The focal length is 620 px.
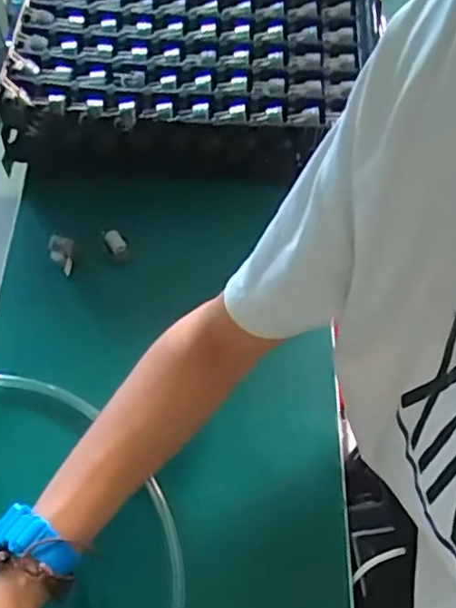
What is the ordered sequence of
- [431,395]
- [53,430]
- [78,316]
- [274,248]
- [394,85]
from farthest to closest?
[78,316] > [53,430] > [274,248] > [431,395] > [394,85]

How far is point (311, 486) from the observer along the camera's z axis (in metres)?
0.45

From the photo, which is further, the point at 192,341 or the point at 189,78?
the point at 189,78

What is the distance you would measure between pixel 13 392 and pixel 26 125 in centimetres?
24.8

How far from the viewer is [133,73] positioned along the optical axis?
1.969 feet

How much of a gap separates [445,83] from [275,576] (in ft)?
1.09

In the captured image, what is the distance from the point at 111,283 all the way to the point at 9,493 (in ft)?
0.74

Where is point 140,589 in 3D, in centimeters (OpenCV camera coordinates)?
(-6.0, 19.6, 40.5)

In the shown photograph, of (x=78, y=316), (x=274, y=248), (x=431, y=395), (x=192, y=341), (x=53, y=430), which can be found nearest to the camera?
(x=431, y=395)

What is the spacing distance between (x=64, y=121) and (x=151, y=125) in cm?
7.7

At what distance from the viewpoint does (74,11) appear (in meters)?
0.65

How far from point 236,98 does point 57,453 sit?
350 millimetres

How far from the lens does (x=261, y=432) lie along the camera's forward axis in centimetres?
45.2

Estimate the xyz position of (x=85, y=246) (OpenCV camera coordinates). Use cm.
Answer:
(-13.4, -5.1, 59.1)

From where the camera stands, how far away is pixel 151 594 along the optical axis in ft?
1.33

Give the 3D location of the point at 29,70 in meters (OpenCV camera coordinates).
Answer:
(-0.182, -0.209, 0.595)

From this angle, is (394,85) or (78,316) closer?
(394,85)

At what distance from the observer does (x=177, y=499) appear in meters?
0.43

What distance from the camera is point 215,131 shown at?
0.58m

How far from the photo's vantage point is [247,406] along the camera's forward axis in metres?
0.45

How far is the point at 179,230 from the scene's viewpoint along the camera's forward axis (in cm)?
61.6

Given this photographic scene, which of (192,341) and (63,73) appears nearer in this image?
(192,341)

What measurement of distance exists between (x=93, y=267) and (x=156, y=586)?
1.001ft
